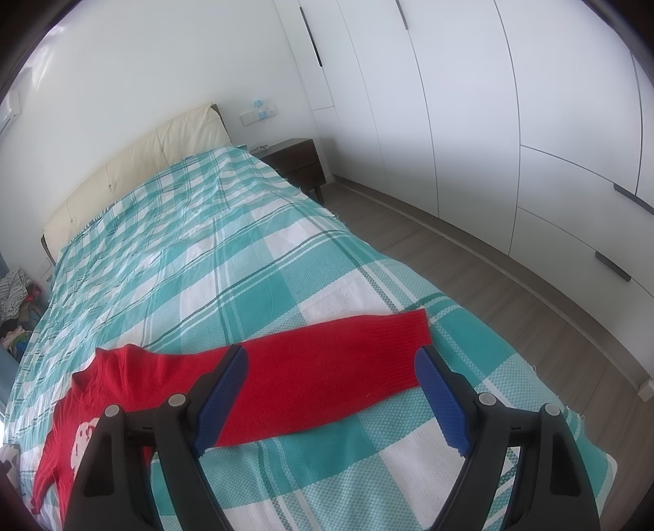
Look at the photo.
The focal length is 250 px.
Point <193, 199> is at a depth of 935 mm.
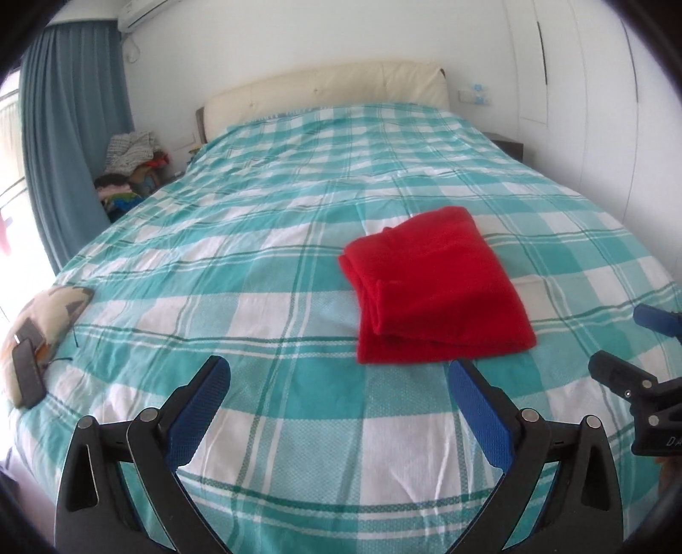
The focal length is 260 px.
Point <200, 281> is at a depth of 379 mm.
